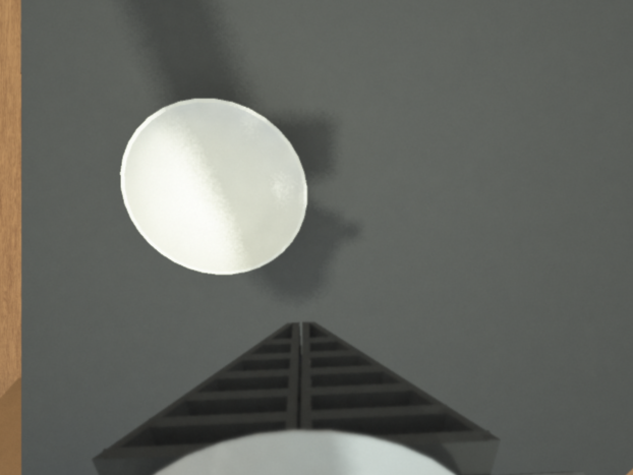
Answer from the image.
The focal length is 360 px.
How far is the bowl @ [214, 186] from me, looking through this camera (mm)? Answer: 372
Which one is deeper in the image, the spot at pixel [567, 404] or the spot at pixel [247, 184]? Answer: spot at pixel [567, 404]
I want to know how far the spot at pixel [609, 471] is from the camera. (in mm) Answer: 621
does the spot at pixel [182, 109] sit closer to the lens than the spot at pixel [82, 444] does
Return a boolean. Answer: True
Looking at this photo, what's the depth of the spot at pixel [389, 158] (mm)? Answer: 371
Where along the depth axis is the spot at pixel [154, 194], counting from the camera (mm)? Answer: 354
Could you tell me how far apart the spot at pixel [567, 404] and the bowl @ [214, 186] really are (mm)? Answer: 595
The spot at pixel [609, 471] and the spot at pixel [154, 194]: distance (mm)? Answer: 840
